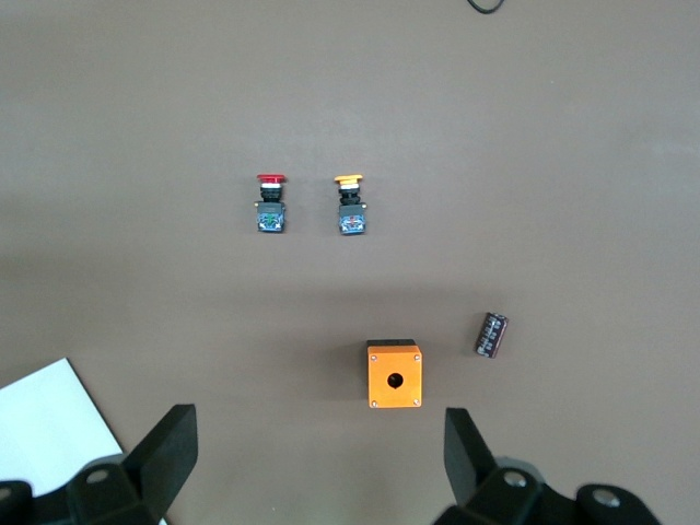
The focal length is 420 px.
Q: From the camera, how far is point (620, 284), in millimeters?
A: 628 mm.
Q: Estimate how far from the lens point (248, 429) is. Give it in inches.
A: 25.6 in.
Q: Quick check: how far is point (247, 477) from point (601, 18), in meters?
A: 0.847 m.
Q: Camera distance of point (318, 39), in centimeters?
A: 57.5 cm.
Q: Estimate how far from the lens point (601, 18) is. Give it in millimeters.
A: 576 mm.
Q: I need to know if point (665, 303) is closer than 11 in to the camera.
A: Nope.
